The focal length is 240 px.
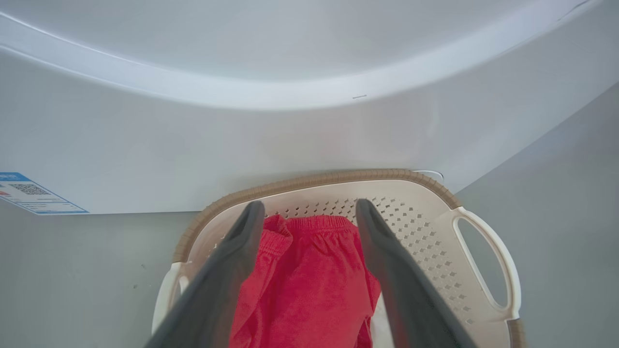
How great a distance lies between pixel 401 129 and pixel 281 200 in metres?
0.154

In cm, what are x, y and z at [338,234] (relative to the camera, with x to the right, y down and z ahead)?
(2.9, 5.3, 26.1)

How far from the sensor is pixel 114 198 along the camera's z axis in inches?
11.70

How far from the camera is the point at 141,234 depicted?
0.358 metres

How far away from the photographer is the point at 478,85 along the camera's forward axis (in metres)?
0.198

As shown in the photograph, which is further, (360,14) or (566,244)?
(566,244)

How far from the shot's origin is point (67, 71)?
0.150m

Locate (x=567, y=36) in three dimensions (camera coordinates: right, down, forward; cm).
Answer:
(18.9, -11.2, 16.1)

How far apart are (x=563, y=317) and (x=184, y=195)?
0.672 meters

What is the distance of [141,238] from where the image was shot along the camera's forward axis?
355mm

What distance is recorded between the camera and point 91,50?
146 mm

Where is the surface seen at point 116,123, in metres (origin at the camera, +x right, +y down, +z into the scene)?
(-0.160, -0.052, 0.184)

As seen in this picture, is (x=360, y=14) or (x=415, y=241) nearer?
(x=360, y=14)

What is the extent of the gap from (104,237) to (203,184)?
209 mm

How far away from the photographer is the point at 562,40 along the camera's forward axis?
164 millimetres

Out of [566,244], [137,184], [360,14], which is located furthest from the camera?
[566,244]

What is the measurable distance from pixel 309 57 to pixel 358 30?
0.039 m

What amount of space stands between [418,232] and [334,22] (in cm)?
24.7

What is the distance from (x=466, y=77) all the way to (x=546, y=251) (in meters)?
0.490

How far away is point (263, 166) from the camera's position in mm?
270

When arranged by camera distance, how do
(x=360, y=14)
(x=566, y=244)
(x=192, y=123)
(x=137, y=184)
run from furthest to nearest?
1. (x=566, y=244)
2. (x=137, y=184)
3. (x=192, y=123)
4. (x=360, y=14)

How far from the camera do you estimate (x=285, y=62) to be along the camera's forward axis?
17.6 cm

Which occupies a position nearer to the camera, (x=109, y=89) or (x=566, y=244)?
(x=109, y=89)
